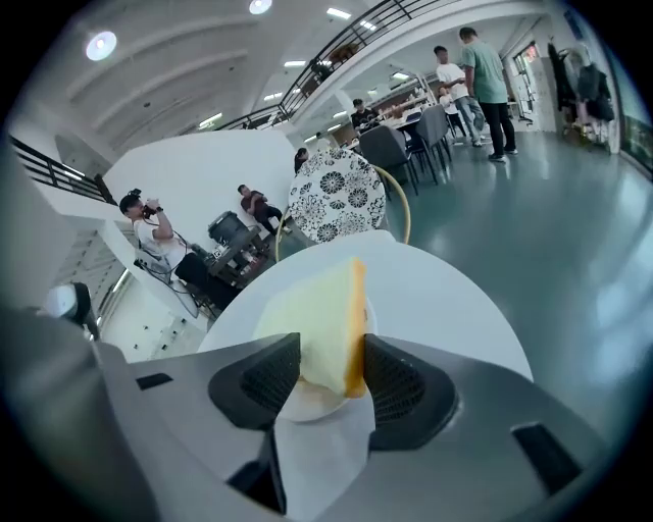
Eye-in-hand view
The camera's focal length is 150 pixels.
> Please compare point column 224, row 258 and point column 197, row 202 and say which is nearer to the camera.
point column 224, row 258
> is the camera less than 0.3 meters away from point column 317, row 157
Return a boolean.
false
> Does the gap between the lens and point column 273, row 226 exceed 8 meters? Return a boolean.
false
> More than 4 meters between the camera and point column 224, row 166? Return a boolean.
false
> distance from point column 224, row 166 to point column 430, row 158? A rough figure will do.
3.3 meters
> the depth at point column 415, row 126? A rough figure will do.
1.1 meters
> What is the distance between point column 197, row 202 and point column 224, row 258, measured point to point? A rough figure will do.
2.0 meters
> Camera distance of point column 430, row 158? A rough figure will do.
1.3 meters
